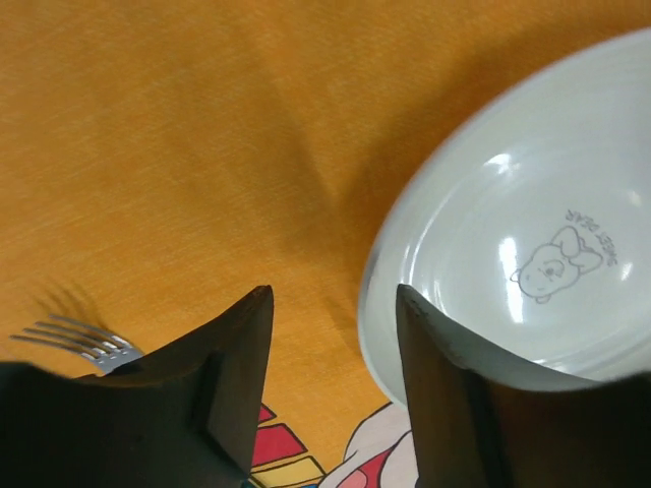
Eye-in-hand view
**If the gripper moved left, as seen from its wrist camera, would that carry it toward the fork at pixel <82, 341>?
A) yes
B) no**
A) yes

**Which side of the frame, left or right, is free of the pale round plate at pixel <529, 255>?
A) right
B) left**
B) left

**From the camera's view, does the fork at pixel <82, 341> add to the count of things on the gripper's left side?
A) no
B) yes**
B) yes

